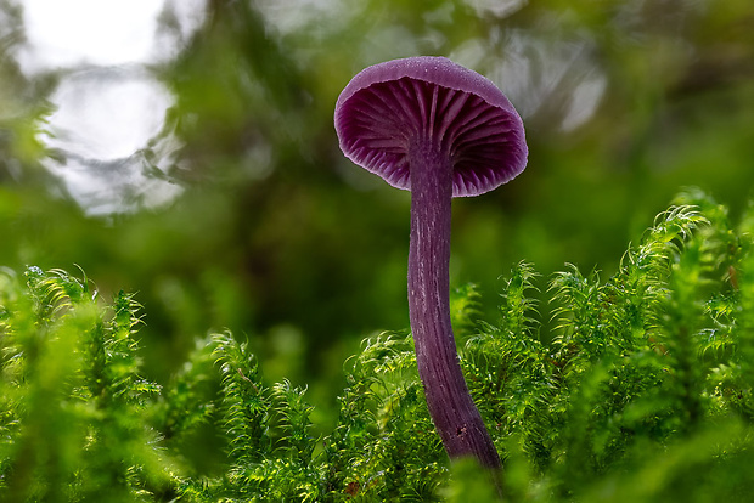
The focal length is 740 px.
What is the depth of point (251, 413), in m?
0.12
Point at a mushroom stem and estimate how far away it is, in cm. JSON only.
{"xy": [438, 310], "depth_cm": 11.8}
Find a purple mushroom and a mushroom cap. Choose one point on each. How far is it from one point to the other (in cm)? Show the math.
Purple mushroom: pixel (437, 165), depth ≈ 12.9 cm
Mushroom cap: pixel (432, 122), depth ≈ 12.9 cm
Difference in the image plane ≈ 0.8 cm
Depth difference = 12.9 - 12.9 = 0.0 cm
Total distance = √(difference in the image plane² + depth difference²) = √(0.8² + 0.0²) = 0.8 cm
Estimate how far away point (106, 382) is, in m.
0.11
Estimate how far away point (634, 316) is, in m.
0.11
